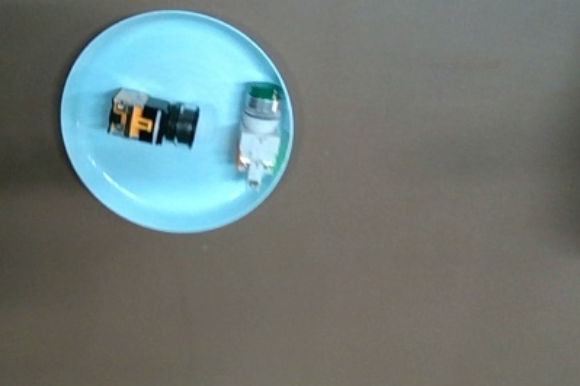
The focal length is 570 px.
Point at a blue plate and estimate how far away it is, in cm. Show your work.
Location: (175, 55)
Edges: (61, 121), (292, 121)
Apparent size = 292 - 61 = 231 px
Physical size ~ 18.6 cm
Distance = focal length * physical size / apparent size = 570 * 18.6 / 231 = 45.9 cm
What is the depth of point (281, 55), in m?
0.441
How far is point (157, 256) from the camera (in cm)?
52.7
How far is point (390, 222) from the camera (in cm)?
50.8
